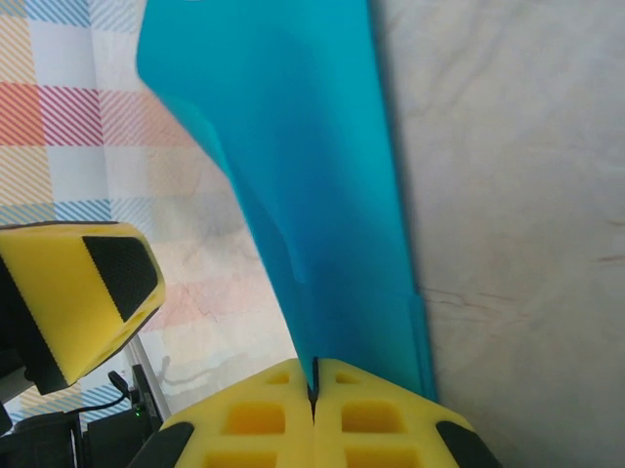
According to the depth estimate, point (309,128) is 0.096 metres from the camera.
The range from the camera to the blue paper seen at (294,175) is 0.104 metres.
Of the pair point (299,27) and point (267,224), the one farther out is point (267,224).
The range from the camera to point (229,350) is 0.185 metres.
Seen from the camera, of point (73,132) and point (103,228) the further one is point (73,132).
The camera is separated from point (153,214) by 0.304 metres.
